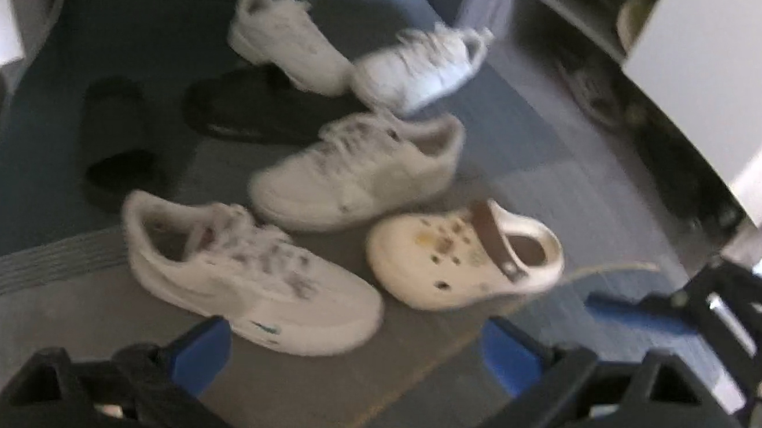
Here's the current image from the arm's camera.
(1) For the cream clog, is its width over 5.9 cm? Return a boolean.
Solution: True
(2) What distance is the cream clog from the camera at? In cm, please.
Solution: Its depth is about 47.1 cm.
